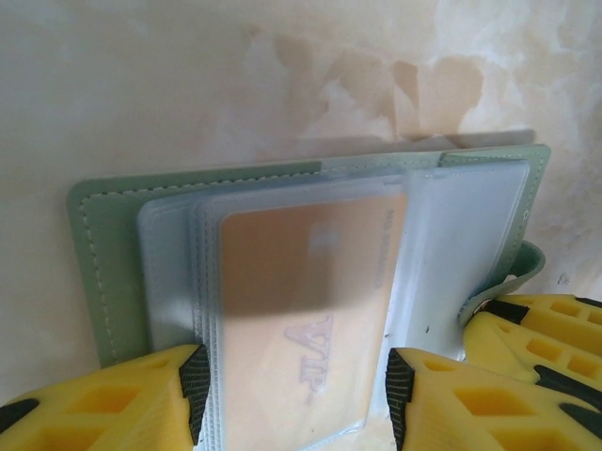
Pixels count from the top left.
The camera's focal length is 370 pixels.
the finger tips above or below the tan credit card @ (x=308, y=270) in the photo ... below
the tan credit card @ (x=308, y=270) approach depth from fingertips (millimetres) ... 16
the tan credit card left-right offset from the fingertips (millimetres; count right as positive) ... +3
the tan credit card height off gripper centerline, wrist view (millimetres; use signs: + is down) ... -18
